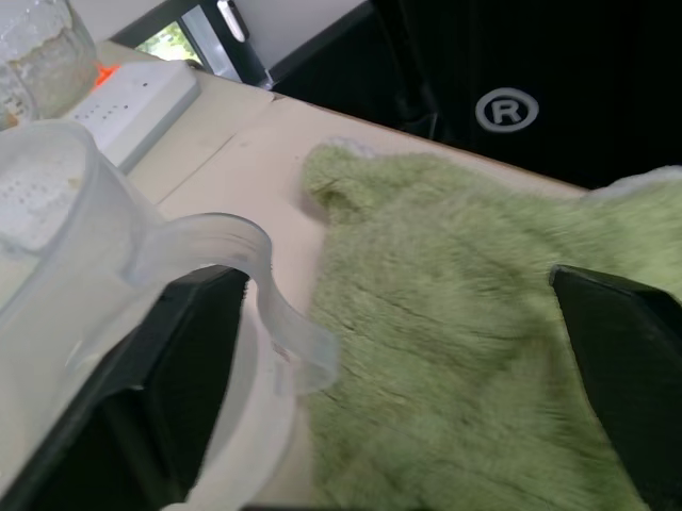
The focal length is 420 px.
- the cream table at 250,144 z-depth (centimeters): 26.3
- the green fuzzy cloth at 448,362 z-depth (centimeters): 10.6
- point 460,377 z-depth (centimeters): 10.4
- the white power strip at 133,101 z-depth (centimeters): 32.2
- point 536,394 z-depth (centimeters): 9.3
